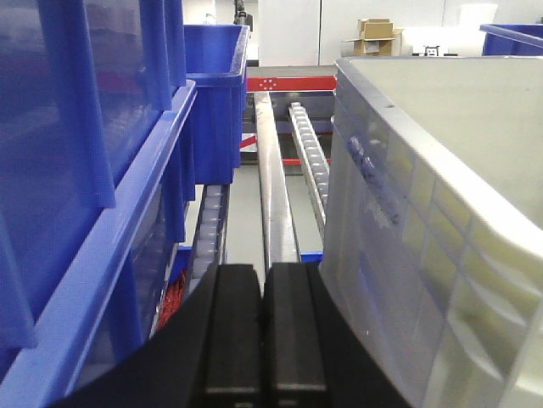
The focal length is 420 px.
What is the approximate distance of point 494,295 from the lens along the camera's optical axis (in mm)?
138

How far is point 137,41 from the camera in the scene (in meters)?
0.33

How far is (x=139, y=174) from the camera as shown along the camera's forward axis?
0.912ft

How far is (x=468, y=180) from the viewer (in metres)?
0.16

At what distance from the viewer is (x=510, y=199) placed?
42.5cm

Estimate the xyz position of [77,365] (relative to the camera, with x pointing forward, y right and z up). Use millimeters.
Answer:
(160, -70, -68)

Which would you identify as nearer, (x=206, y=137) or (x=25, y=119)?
(x=25, y=119)

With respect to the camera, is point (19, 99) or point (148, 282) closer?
point (19, 99)

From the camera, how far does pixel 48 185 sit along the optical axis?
187mm

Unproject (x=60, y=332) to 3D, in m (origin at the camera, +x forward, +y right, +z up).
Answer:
(0.161, -0.077, -0.056)

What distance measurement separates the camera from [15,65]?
162 mm

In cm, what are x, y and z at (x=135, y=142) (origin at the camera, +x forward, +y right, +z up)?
(31.4, -9.5, 3.2)

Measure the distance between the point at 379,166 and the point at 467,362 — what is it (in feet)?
0.37

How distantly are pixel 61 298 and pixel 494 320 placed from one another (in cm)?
16.5

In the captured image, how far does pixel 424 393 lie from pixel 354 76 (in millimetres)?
209

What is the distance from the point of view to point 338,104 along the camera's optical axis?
338mm

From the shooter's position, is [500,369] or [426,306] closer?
[500,369]

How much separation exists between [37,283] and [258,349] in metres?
0.13

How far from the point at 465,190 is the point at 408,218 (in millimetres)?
59

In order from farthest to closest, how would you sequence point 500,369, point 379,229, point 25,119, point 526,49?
1. point 526,49
2. point 379,229
3. point 25,119
4. point 500,369

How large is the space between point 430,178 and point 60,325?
15.8 centimetres

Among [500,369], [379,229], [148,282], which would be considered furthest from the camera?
[148,282]

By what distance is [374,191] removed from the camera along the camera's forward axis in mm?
254
